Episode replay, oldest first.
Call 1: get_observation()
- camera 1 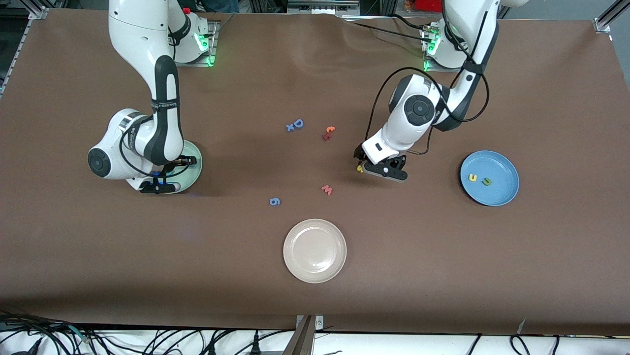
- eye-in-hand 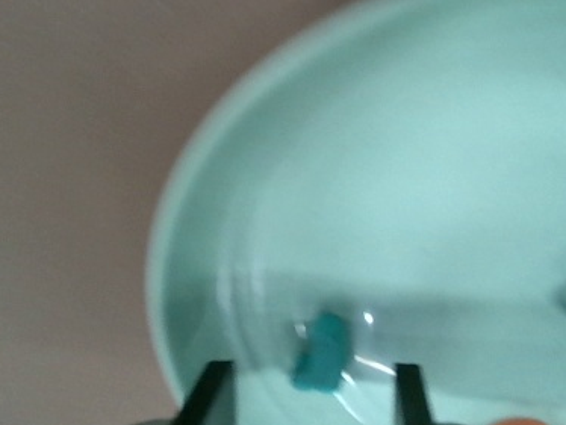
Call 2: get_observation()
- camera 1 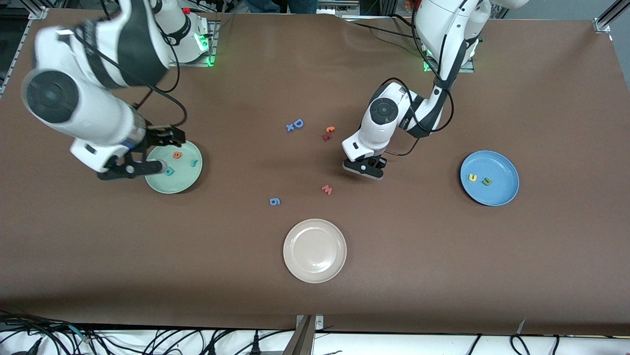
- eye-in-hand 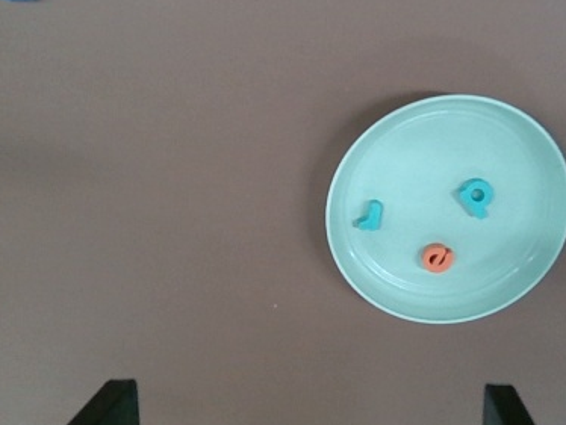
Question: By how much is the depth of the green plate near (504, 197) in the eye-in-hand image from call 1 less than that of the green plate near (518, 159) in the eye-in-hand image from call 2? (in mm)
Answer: 318 mm

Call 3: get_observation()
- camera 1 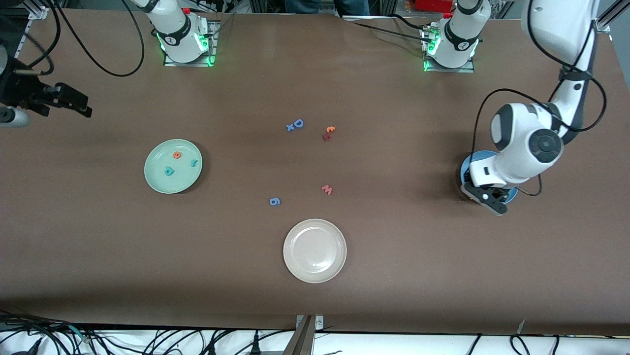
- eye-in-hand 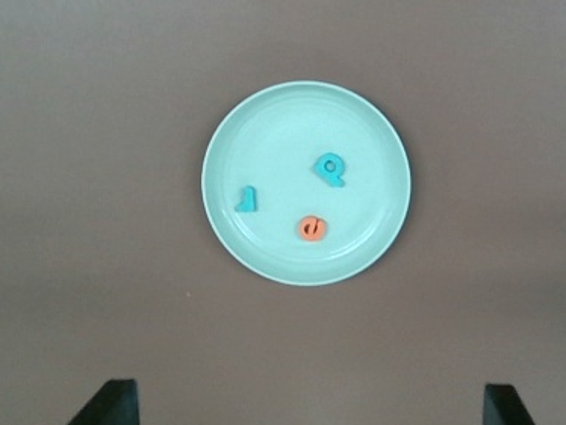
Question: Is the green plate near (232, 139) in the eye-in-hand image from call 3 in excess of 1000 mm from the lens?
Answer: nope

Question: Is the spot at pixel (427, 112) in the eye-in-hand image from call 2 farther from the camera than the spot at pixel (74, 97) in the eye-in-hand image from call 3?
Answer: nope

